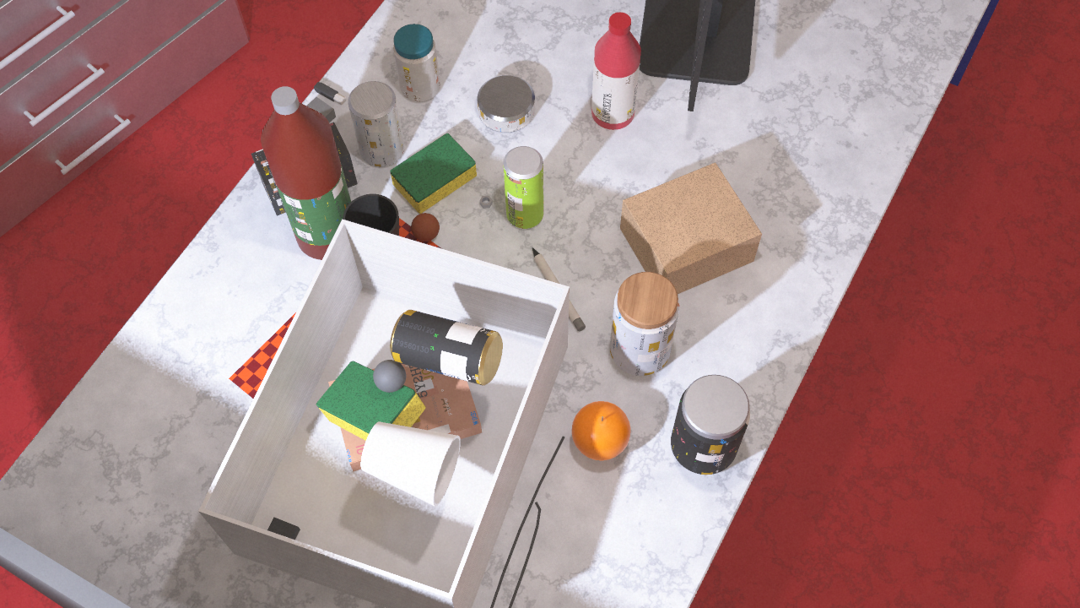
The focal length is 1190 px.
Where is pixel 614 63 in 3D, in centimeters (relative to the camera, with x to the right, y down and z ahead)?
(10.2, -32.9, 163.7)

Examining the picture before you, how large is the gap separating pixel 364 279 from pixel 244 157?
0.99m

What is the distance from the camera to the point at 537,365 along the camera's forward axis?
4.596 ft

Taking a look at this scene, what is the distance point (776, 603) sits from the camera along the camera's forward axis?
2.05 m

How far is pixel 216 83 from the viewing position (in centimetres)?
258.5

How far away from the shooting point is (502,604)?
144.1 cm

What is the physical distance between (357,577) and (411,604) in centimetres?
7.5

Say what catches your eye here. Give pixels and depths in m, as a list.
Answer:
- ball [389, 376]: 1.433 m
- jar [416, 62]: 1.708 m

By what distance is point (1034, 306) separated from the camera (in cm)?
231.8

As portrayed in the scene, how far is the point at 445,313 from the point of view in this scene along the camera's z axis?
162.1cm

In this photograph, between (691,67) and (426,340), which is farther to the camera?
(691,67)

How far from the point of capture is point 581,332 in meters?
1.61

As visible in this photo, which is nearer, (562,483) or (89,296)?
(562,483)

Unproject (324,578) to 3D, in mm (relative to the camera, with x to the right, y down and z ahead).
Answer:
(-255, 325, 1414)

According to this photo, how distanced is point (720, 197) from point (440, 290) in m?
0.40

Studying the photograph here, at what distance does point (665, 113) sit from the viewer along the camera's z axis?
1779 millimetres

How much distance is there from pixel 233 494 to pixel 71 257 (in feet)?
3.89

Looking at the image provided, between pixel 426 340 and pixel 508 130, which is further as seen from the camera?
pixel 508 130
